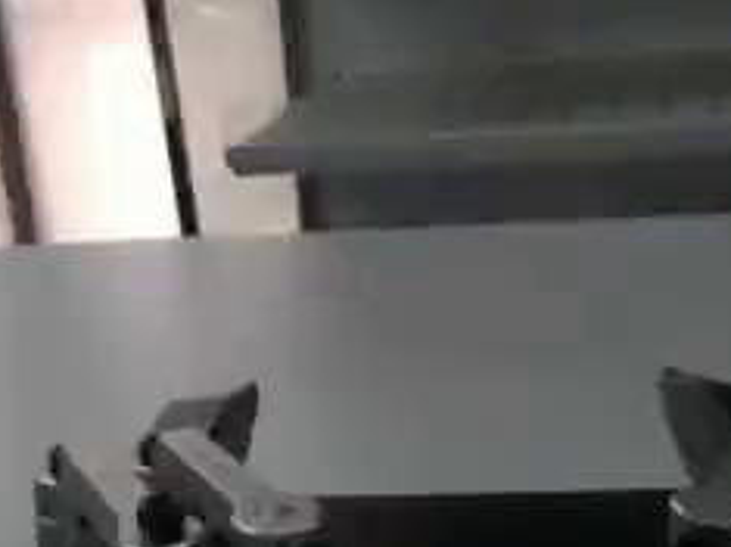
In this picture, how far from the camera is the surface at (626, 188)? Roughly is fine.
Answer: I'd say 149 cm.
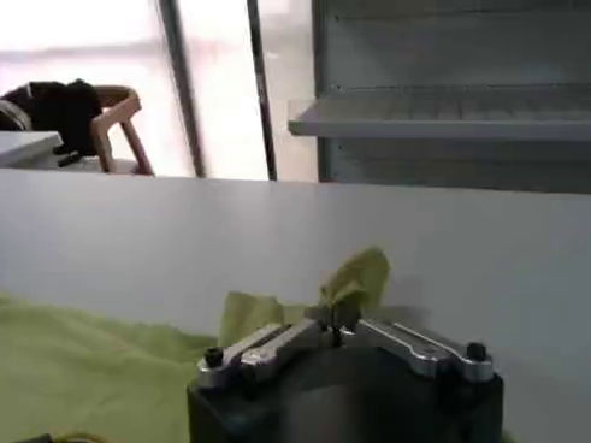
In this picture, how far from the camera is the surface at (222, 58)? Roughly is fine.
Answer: I'd say 163 cm.
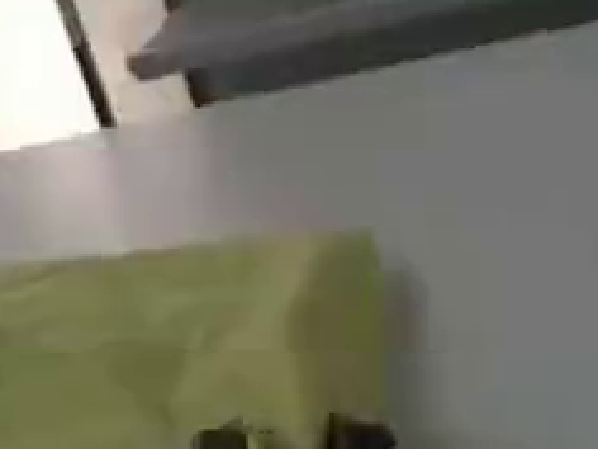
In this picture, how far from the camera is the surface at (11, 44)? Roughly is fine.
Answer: I'd say 184 cm.
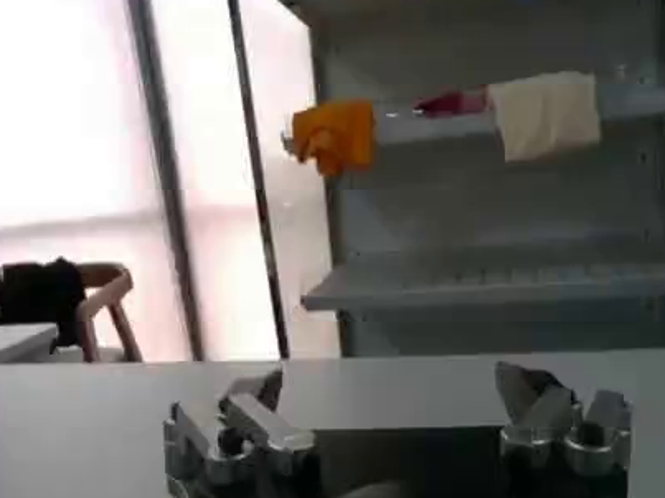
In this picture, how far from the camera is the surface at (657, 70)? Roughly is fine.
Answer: I'd say 131 cm.
